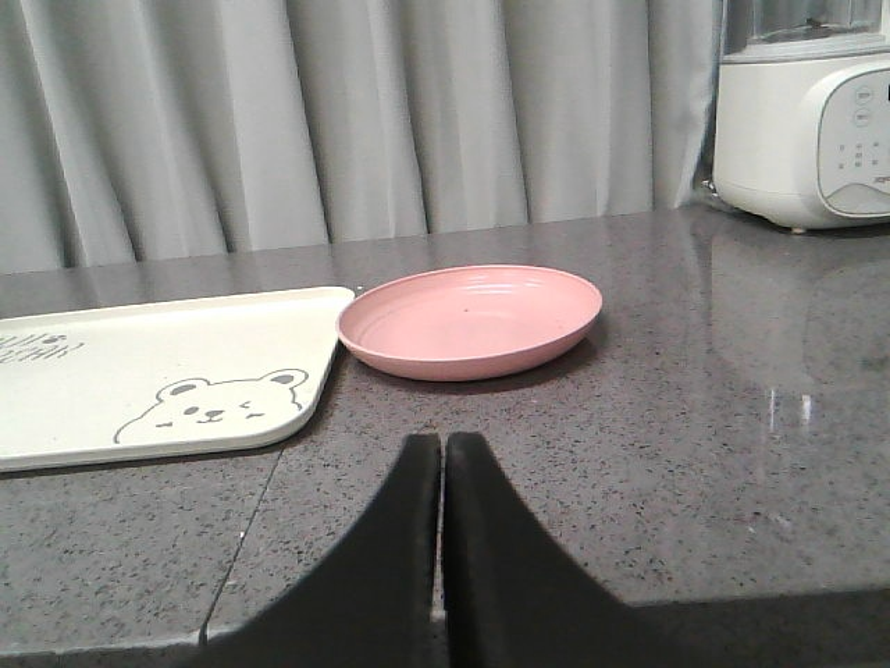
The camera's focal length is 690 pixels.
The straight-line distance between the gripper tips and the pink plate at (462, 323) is 428 mm.
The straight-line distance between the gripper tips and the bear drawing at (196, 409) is 371 mm.
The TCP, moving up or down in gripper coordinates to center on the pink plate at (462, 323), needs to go 133 mm down.
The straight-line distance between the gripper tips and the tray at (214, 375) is 418 mm.
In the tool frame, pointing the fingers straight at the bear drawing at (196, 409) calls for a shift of 159 mm left and 150 mm down.
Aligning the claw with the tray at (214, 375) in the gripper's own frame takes 164 mm left and 151 mm down.
